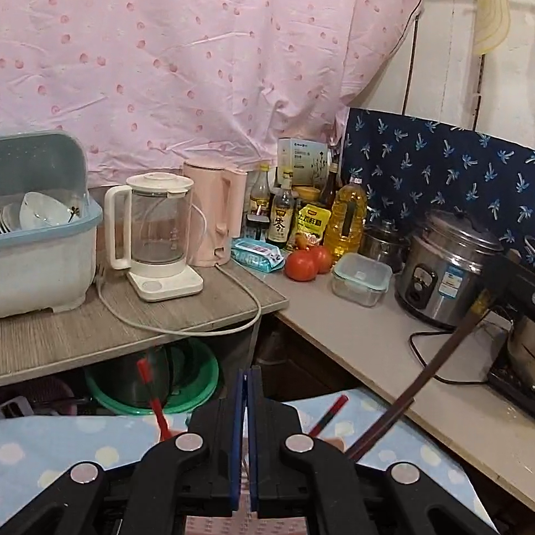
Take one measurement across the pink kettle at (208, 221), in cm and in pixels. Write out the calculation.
Real size ~ 23.6 cm
Edge pixels: (204, 267), (214, 169)
Size in pixels = sqrt((214 - 204)**2 + (267 - 169)**2) = 99 px
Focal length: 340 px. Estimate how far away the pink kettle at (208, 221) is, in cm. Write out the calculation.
Distance from the camera = focal length * real size / size in pixels = 340 * 23.6 / 99 = 81.1 cm
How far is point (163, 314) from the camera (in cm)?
62.6
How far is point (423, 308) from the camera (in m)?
0.77
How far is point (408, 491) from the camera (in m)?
0.06
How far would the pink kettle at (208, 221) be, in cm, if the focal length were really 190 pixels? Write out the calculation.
Distance from the camera = focal length * real size / size in pixels = 190 * 23.6 / 99 = 45.3 cm
